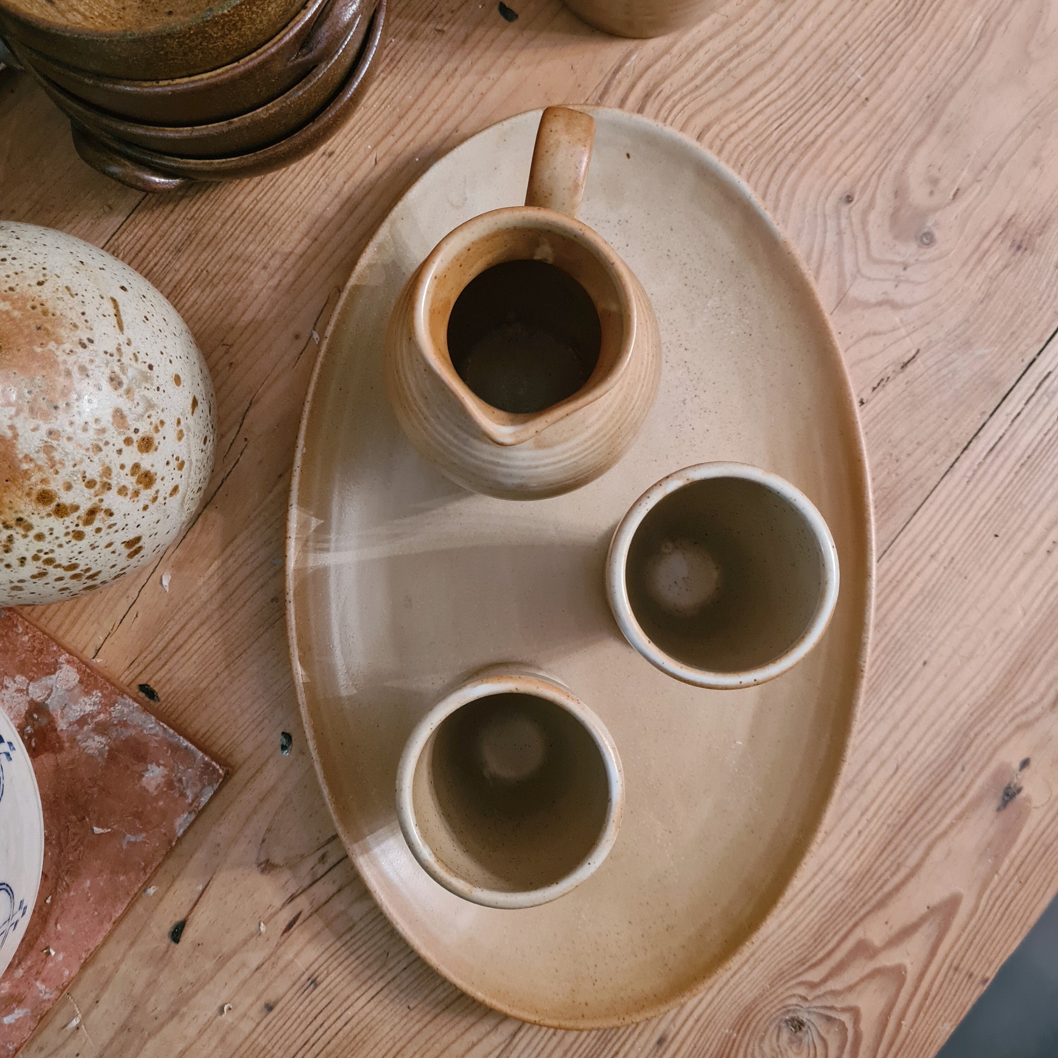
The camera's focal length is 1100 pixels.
The real width of the second ceramic cup seen at 509,790 is roughly 0.082 m.
At full length, the cream glazed platter measures close to 0.356 m.
Edge to edge, the cream glazed platter spans 0.229 m.
